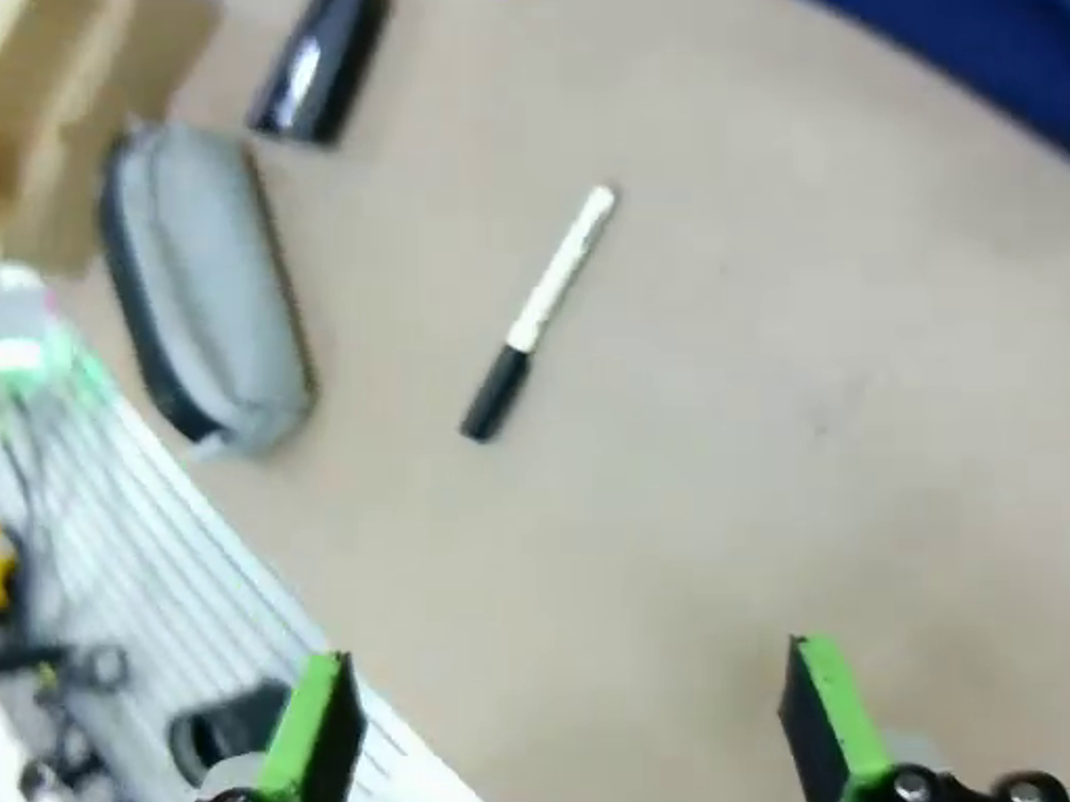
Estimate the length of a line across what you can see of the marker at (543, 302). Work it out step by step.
True span ≈ 13.6 cm
Edge pixels: (474, 438), (604, 185)
Apparent span = √((604 - 474)² + (438 - 185)²) = 284 px
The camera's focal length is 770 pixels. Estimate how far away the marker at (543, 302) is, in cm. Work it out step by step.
Depth = focal length × true span / apparent span = 770 × 13.6 / 284 = 36.9 cm
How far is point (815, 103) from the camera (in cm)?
30.4
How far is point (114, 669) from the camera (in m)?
0.725
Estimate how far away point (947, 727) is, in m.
0.293
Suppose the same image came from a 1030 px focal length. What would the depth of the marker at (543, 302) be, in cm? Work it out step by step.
Depth = focal length × true span / apparent span = 1030 × 13.6 / 284 = 49.3 cm
